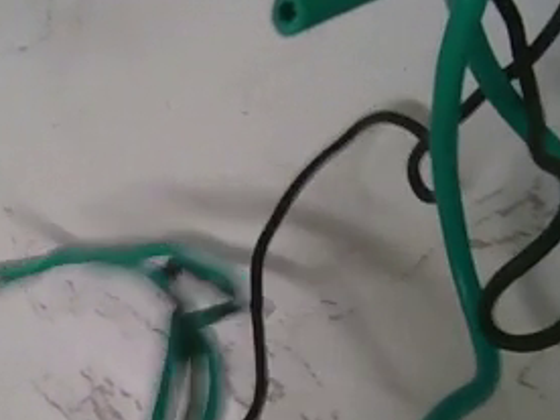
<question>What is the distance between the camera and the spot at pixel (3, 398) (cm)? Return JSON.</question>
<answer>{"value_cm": 16.8}</answer>
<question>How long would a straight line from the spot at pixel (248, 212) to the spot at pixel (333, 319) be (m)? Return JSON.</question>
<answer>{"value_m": 0.026}</answer>
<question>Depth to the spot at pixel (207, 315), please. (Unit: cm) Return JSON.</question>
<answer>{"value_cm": 13.6}</answer>
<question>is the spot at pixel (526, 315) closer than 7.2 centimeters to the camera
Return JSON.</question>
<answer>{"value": false}</answer>
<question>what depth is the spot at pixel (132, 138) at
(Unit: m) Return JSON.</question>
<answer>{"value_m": 0.157}</answer>
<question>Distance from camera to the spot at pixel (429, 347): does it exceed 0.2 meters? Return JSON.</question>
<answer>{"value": false}</answer>
